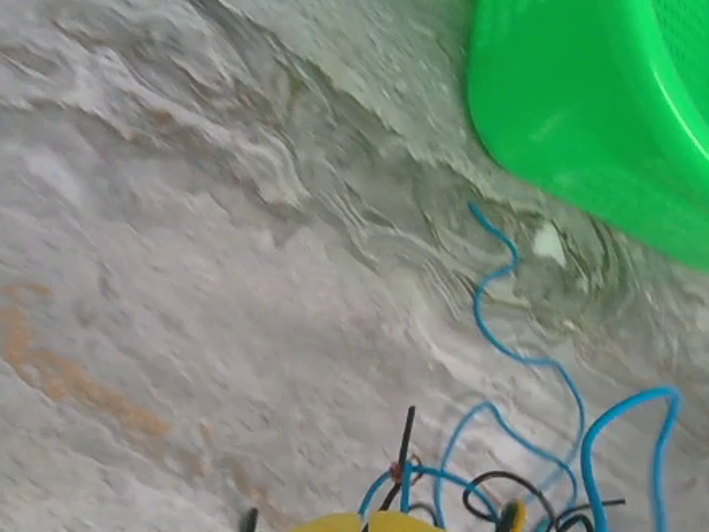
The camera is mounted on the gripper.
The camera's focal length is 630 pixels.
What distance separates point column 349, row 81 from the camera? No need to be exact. 233 millimetres.
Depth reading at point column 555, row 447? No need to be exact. 262 millimetres.
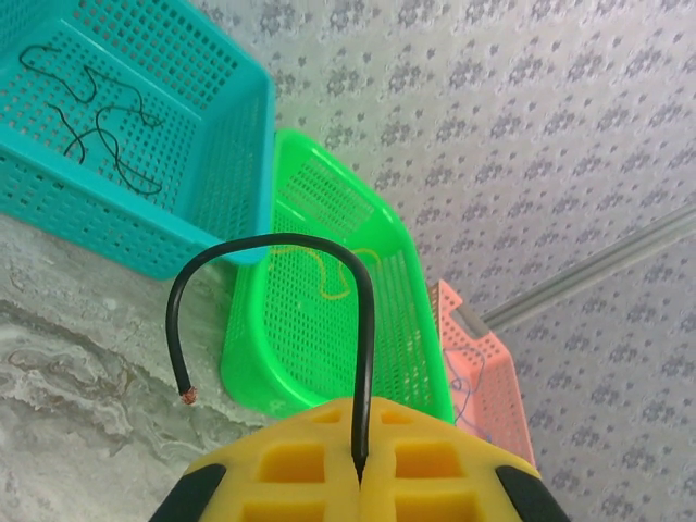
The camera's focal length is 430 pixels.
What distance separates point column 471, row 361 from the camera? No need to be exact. 768 millimetres.
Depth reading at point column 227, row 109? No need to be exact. 557 millimetres.
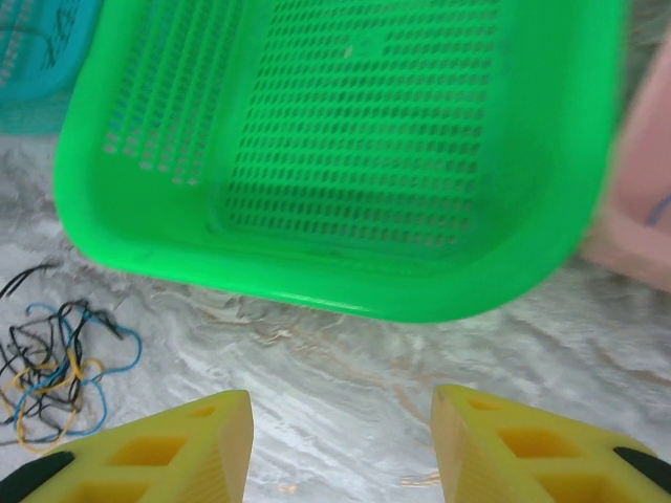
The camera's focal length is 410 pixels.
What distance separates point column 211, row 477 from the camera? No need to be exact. 68 millimetres.
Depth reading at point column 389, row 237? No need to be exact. 250 millimetres.
